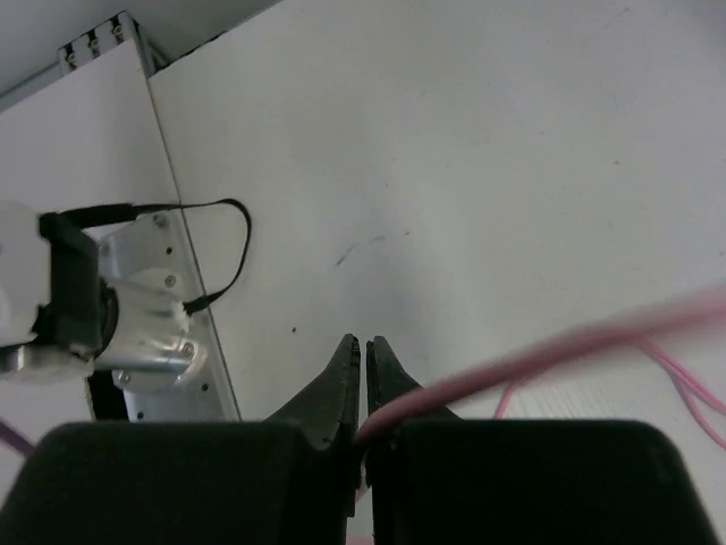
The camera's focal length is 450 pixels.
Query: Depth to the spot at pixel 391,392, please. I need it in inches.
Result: Roughly 3.7 inches.
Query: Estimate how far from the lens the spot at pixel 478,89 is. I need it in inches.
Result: 13.5 inches from the camera.
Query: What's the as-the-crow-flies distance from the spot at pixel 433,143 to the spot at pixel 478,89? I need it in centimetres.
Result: approx 5.5 centimetres
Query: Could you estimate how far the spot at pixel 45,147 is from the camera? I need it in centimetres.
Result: It's about 43.2 centimetres away.
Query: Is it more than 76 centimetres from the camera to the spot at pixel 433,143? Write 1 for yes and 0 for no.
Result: 0
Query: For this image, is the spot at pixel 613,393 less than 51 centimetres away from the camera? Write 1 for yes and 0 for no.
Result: 1
